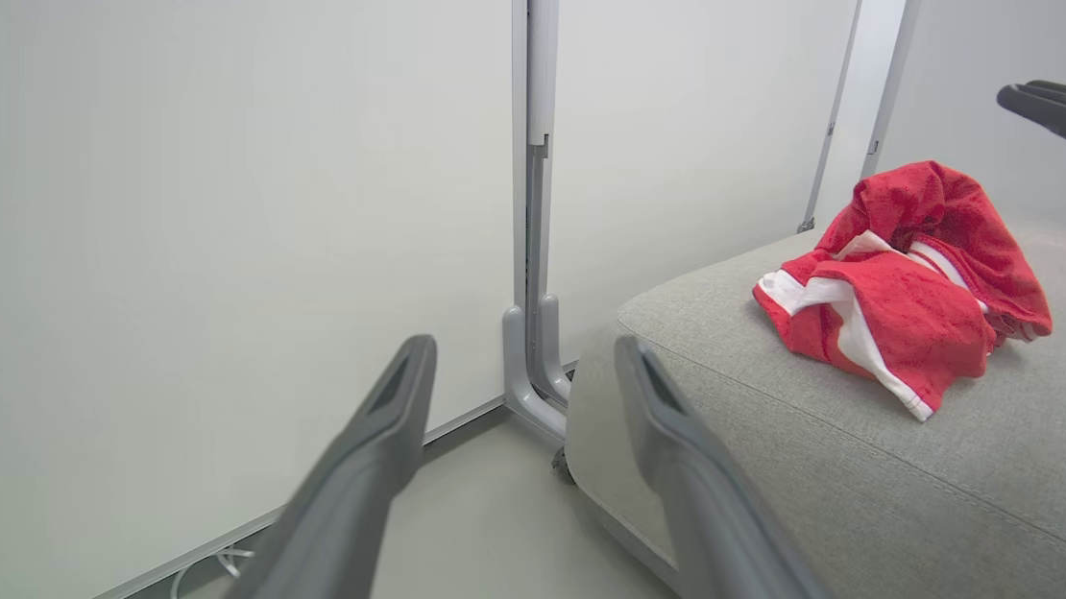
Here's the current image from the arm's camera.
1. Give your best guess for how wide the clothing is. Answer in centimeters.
roughly 18.0 cm
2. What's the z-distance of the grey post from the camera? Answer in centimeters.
roughly 74.9 cm
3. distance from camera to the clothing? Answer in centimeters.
roughly 35.0 cm
